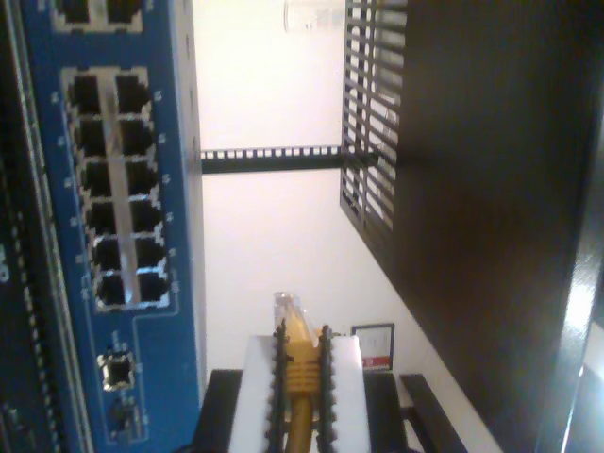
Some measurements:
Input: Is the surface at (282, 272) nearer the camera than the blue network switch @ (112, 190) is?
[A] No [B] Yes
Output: [A] No
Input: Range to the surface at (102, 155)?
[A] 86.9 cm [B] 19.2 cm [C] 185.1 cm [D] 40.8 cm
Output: [B] 19.2 cm
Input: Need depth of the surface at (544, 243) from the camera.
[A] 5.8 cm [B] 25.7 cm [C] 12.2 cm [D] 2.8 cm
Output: [B] 25.7 cm
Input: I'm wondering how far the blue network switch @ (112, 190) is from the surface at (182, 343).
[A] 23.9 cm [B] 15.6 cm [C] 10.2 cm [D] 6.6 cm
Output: [D] 6.6 cm
